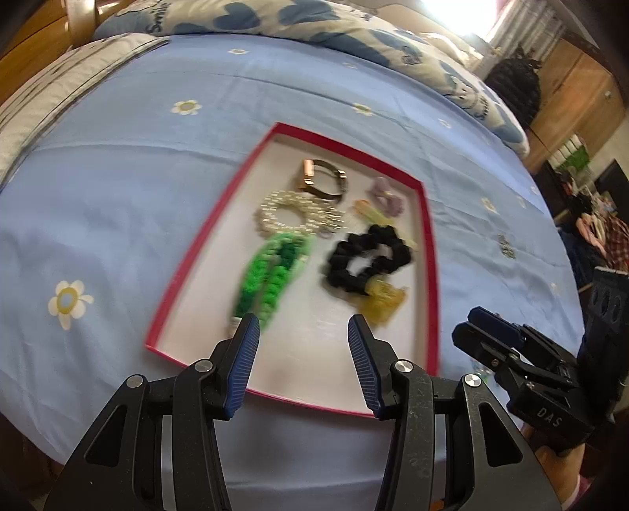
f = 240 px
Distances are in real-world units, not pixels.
Can you measure point 411,251 to point 154,174? No need to be exact.
Straight line: 11in.
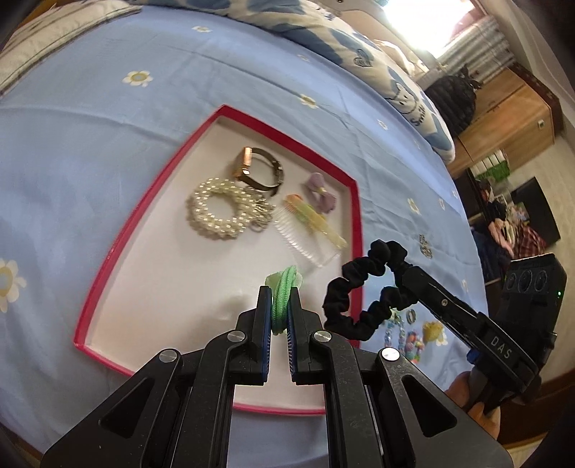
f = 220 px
Can you measure point 90,263 to point 239,79? No need to be exact.
Straight line: 14in.
